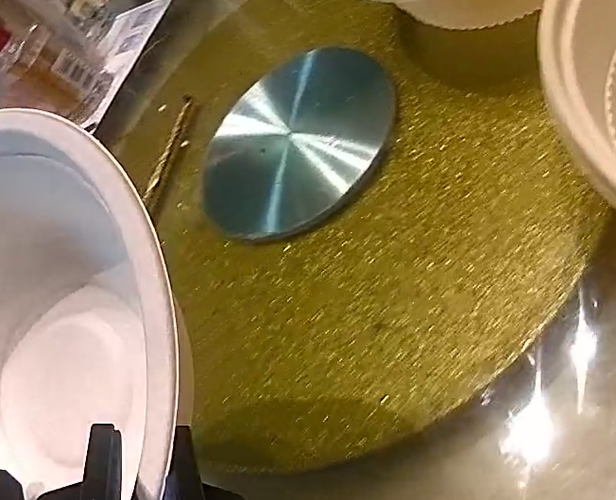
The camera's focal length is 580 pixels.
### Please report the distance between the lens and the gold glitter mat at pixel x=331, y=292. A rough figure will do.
24 centimetres

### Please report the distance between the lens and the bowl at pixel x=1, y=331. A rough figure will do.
18 centimetres

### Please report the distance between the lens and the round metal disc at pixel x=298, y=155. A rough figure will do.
29 centimetres

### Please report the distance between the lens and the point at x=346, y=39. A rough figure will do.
31 centimetres

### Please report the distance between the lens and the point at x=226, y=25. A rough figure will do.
40 centimetres

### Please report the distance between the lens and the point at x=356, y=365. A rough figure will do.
22 centimetres

